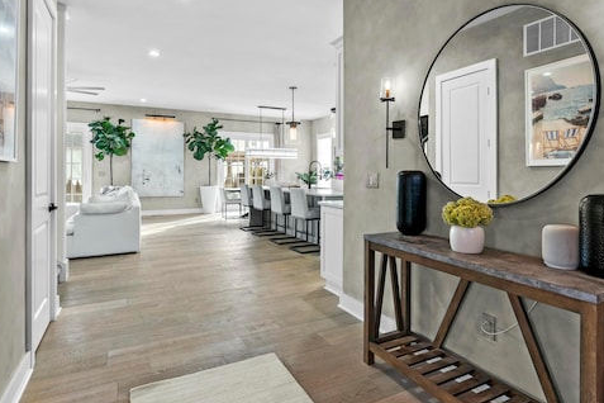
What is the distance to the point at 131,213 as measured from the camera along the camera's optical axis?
542 cm

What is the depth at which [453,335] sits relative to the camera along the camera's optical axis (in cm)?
225

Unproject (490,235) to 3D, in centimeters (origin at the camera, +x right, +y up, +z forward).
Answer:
(97, -17, 196)

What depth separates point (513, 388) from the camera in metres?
1.89

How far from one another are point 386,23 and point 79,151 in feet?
28.7

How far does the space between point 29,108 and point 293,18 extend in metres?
2.70

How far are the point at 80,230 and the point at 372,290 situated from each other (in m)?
4.23

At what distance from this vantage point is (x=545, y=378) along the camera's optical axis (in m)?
1.69

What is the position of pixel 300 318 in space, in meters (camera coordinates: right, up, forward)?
(0.00, -0.90, 3.08)

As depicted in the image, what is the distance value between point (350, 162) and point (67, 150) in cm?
824

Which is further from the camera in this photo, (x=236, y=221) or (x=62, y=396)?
(x=236, y=221)

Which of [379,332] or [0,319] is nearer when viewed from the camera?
[0,319]

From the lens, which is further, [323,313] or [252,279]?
[252,279]

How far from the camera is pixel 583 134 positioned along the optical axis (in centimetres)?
150

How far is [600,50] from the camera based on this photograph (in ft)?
4.68

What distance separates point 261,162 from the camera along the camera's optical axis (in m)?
11.3

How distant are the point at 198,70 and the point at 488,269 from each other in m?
5.77

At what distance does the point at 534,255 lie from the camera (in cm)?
174

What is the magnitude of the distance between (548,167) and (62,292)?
4.06 metres

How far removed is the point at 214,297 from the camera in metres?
3.62

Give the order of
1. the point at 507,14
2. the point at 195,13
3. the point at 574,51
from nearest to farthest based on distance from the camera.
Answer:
the point at 574,51, the point at 507,14, the point at 195,13

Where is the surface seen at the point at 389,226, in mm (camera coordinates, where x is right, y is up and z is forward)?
(611, -167, 2693)

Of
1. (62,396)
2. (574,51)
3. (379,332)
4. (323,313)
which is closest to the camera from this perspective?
(574,51)
